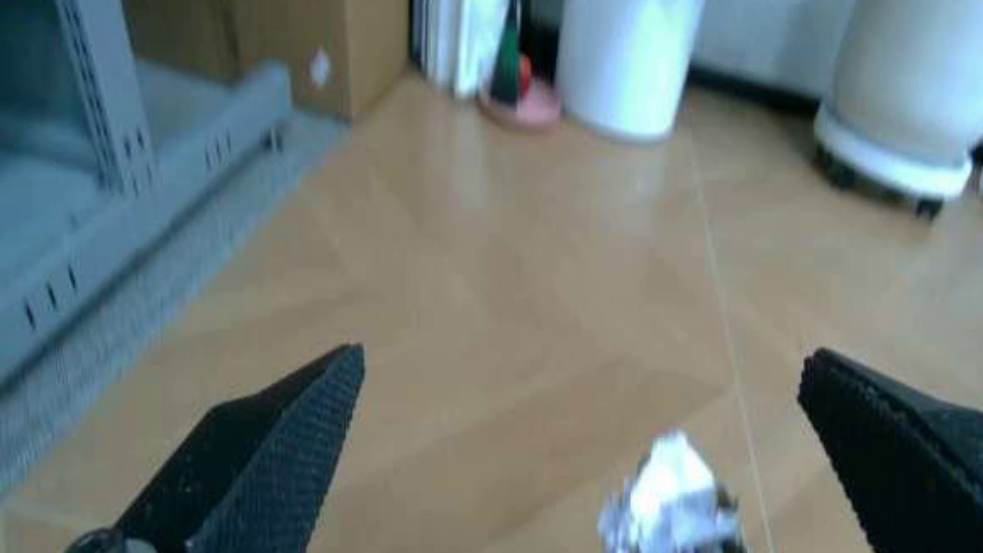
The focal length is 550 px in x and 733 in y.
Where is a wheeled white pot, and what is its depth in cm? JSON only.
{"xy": [634, 0], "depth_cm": 128.2}
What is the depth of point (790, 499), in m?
0.723
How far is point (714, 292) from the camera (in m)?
1.021
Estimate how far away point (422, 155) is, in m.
1.171
